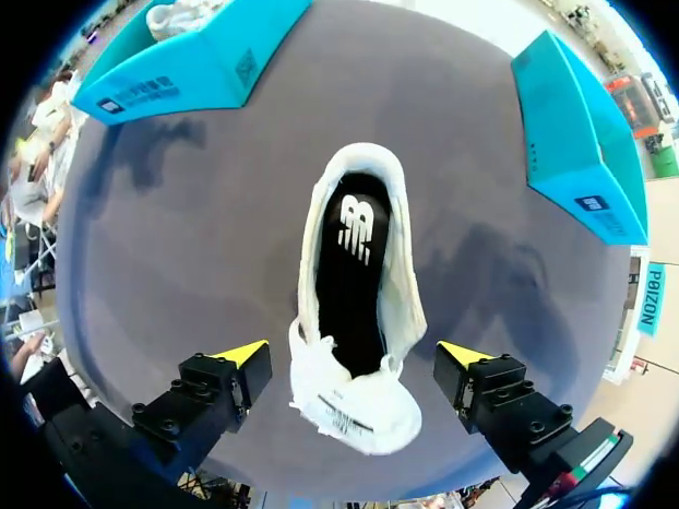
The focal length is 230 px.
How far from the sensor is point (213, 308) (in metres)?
0.24

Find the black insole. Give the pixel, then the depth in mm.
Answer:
(349, 260), 198 mm

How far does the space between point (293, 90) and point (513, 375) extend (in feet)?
1.09

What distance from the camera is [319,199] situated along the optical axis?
0.504ft

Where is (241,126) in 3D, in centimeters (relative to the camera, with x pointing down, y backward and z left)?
(-15.9, -23.5, 12.3)

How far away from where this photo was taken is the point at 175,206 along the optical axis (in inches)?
9.31

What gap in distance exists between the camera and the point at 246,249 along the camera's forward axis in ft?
0.79

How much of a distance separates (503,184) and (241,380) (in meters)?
0.34

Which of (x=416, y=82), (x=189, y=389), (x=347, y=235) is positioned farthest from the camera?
(x=416, y=82)

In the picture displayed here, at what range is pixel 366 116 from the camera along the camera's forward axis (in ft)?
0.78

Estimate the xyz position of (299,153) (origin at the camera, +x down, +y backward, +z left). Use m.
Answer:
(-0.113, -0.238, 0.046)

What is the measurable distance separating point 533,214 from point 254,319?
401mm

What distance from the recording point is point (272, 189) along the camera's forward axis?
23.8 cm

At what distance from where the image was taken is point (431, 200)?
0.792 ft

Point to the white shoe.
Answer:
(400, 304)

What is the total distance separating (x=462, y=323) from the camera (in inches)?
9.71

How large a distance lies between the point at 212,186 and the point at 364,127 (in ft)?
0.63

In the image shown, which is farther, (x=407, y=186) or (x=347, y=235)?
(x=407, y=186)

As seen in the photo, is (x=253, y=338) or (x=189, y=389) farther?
(x=253, y=338)
